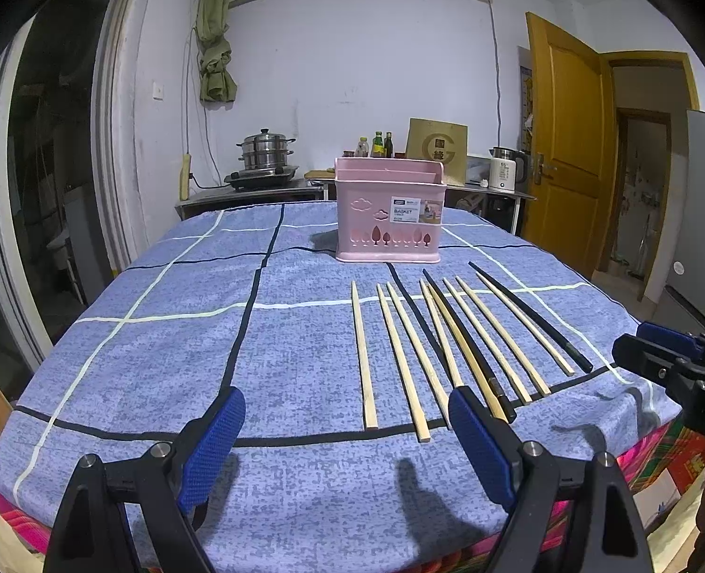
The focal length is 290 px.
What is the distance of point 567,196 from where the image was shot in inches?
53.49

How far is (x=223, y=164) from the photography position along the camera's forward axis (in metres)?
1.59

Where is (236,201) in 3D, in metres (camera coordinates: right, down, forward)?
(-0.575, -0.431, 1.320)

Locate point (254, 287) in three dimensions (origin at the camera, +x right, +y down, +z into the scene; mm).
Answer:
(-109, 1, 310)

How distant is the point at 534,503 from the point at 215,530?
13.6 cm

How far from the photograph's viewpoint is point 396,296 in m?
0.30

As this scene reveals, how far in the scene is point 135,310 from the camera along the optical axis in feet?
0.89

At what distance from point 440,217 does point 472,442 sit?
332 millimetres

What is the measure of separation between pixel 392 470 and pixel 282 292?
0.724ft

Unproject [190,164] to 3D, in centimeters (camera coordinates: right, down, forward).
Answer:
(-81.3, -64.0, 121.0)

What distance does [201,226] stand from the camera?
1.912 feet

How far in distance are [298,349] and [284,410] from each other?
0.06m

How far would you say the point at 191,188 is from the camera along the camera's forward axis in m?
1.30

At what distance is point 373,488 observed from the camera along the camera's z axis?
0.390 ft

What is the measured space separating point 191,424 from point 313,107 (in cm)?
181.4

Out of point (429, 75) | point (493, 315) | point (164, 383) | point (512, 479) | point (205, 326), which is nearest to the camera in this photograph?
point (512, 479)

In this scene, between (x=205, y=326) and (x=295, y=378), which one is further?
(x=205, y=326)

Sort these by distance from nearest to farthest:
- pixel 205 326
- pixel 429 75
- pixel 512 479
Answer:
1. pixel 512 479
2. pixel 205 326
3. pixel 429 75

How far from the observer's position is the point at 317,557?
83 mm

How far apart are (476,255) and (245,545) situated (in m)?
0.44

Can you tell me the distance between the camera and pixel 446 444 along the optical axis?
0.14 metres

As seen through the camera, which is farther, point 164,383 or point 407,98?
point 407,98

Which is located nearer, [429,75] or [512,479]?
[512,479]
